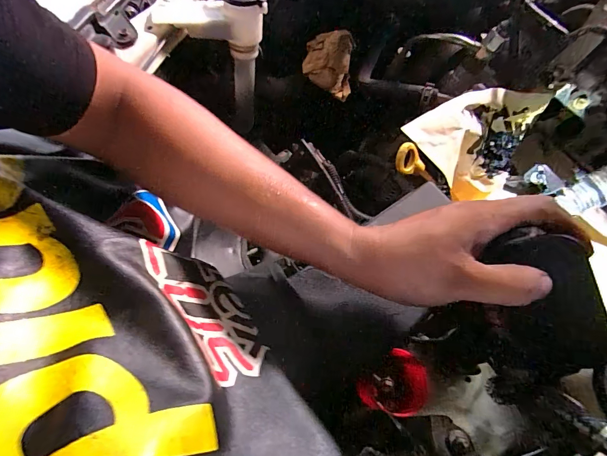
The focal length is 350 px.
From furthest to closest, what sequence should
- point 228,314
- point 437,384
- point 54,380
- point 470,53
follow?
point 470,53
point 437,384
point 228,314
point 54,380

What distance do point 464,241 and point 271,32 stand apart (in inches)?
18.94

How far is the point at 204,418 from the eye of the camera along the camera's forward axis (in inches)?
7.93

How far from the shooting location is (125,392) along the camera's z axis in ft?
0.626

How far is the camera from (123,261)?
24.3cm

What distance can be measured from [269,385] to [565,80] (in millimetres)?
579

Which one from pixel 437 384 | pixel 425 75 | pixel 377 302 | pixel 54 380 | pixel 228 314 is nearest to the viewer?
pixel 54 380

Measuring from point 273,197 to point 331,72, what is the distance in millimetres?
348

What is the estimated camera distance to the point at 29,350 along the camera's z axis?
0.200 metres

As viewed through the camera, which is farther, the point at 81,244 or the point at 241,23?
the point at 241,23

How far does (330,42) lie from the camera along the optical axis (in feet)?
1.729

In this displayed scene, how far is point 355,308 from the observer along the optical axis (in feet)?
1.074

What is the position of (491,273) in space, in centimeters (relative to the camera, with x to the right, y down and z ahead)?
(11.4, 2.7, 22.1)

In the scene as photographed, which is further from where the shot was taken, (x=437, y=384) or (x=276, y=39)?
(x=276, y=39)

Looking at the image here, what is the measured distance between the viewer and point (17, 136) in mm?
295

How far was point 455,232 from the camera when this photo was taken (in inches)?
9.09

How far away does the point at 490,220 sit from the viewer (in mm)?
231

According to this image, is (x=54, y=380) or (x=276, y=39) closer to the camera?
(x=54, y=380)

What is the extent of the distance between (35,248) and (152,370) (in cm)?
12.7

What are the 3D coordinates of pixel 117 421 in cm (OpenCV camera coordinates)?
(-9.8, 10.1, 17.6)

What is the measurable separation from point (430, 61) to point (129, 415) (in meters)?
0.557

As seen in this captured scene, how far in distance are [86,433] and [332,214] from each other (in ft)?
0.658

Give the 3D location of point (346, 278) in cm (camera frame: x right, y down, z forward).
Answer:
(3.2, 3.8, 26.3)
